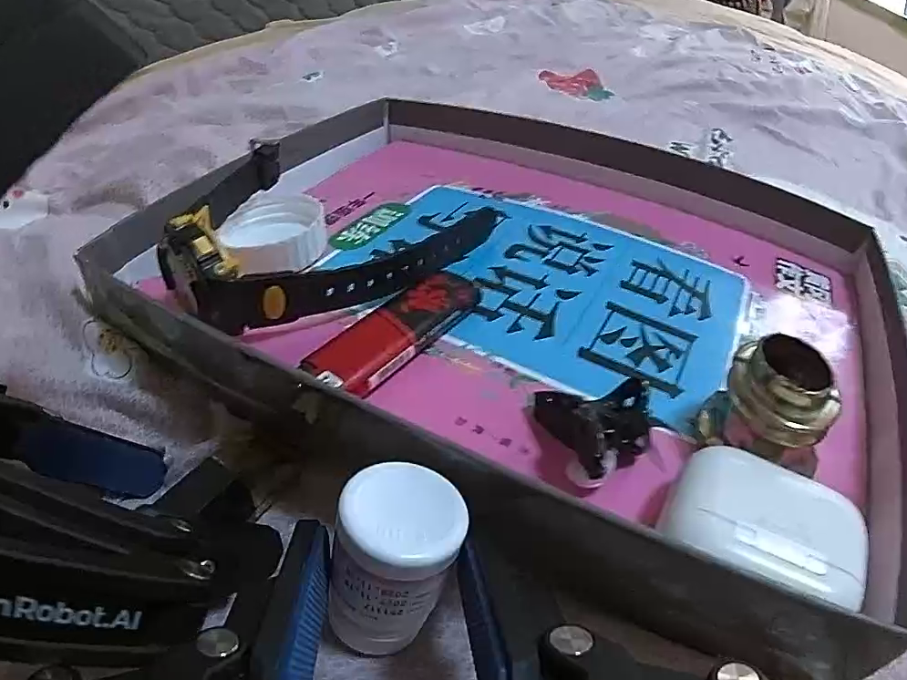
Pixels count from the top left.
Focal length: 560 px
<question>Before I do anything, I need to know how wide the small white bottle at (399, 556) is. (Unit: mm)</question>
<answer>25 mm</answer>
